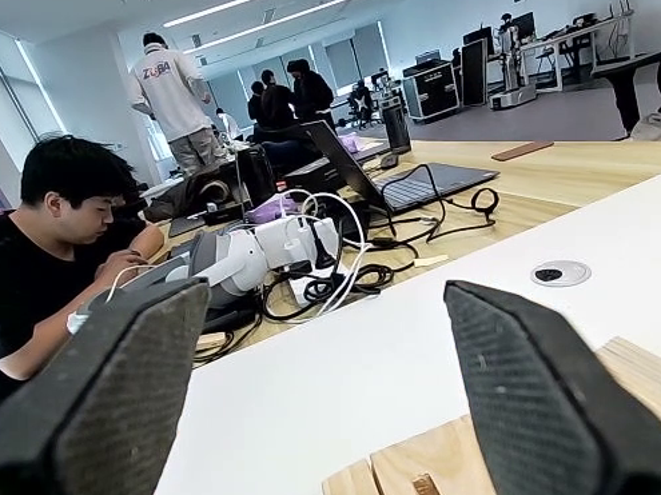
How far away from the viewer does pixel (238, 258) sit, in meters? 0.589 meters
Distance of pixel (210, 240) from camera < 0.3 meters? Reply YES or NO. NO
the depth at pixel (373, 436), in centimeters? 32.2 centimeters
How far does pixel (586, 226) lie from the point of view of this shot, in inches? 21.5 inches
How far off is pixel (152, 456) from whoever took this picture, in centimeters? 7.1 centimeters
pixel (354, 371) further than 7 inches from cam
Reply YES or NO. YES
